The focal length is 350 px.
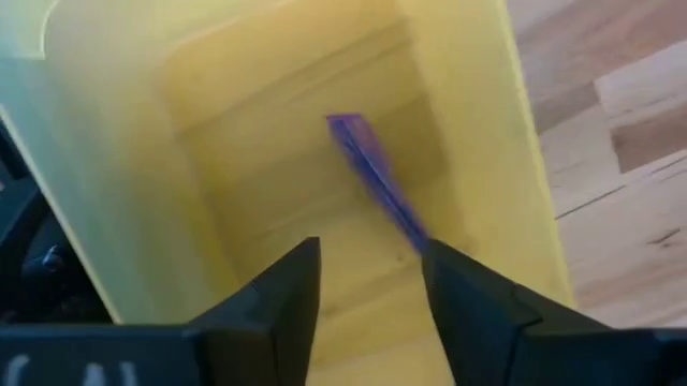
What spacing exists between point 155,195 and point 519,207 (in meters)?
0.170

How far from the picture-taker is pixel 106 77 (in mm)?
150

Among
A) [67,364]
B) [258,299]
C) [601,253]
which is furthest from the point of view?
[601,253]

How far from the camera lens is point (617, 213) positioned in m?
0.160

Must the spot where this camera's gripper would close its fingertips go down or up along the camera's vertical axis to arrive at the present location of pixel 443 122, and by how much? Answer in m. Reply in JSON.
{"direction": "up", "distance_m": 0.051}

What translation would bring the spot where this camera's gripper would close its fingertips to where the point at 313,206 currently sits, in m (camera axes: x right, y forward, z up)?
(-0.025, 0.053, 0.014)

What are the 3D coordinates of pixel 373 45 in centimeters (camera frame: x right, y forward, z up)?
(1.1, 14.4, 6.3)

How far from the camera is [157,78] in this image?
0.150 m

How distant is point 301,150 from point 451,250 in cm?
8.6

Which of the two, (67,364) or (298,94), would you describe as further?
(298,94)

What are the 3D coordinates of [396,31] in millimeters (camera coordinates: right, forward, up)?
(21, 143, 68)

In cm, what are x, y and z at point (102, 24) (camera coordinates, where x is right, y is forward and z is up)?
(-10.2, 14.5, 7.3)

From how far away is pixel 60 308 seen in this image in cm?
13.2

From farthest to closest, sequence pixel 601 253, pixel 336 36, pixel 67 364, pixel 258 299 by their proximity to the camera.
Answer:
pixel 601 253 > pixel 336 36 > pixel 258 299 > pixel 67 364

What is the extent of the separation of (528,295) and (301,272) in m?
0.048

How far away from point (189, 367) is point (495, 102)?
15.1 cm

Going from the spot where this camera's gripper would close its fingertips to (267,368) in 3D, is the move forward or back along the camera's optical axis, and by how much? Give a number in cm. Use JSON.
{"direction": "back", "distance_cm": 5.6}

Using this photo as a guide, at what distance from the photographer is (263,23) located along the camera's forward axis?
0.473 feet

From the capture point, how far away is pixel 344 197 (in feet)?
0.530

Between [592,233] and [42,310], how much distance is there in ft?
0.775

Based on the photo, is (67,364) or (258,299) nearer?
(67,364)

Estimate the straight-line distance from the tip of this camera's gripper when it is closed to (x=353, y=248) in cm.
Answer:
5.9

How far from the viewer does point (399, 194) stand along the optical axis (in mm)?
160

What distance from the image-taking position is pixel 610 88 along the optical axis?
14.6 cm

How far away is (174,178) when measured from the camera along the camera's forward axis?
0.530 ft

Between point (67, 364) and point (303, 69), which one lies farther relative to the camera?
point (303, 69)

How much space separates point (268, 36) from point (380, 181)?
0.254 feet
